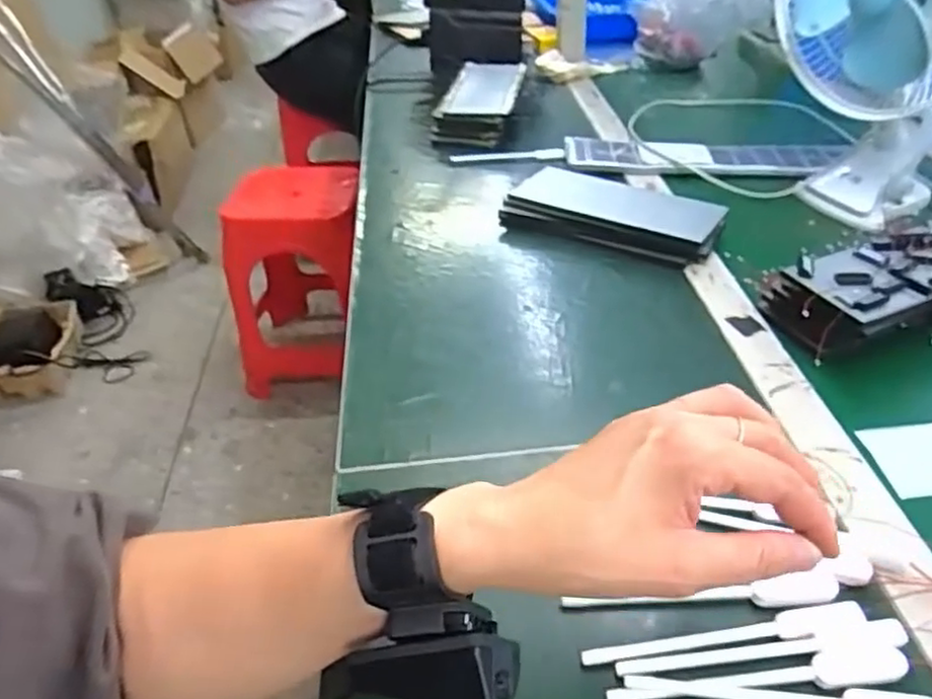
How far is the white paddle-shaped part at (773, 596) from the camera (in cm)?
36.1
